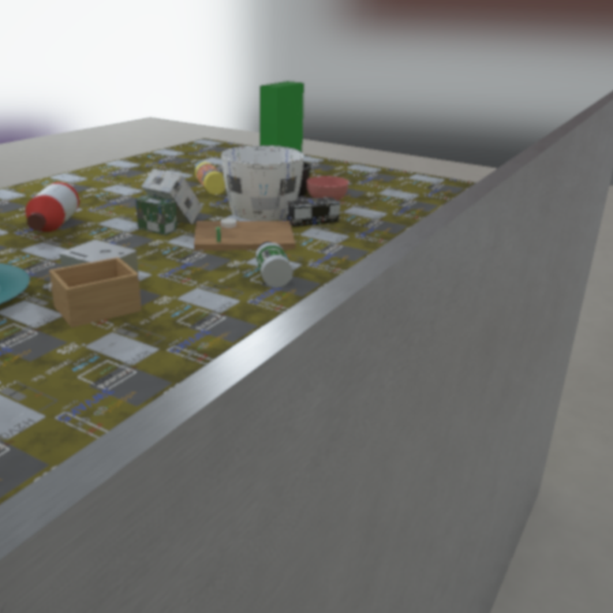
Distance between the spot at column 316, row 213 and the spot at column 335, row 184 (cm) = 22.4
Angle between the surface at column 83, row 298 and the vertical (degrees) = 0
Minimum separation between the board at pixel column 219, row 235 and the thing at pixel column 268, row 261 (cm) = 6.2
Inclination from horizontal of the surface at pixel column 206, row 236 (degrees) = 0
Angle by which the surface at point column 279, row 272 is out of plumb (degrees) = 0
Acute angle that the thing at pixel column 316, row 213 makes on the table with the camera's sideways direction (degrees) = 24
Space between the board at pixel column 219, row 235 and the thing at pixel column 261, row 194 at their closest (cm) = 3.1
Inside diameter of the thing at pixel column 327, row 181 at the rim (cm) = 8.7
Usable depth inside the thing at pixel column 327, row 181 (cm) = 3.7
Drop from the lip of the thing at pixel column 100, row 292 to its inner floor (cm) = 5.1
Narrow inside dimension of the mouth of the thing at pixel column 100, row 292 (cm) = 6.7
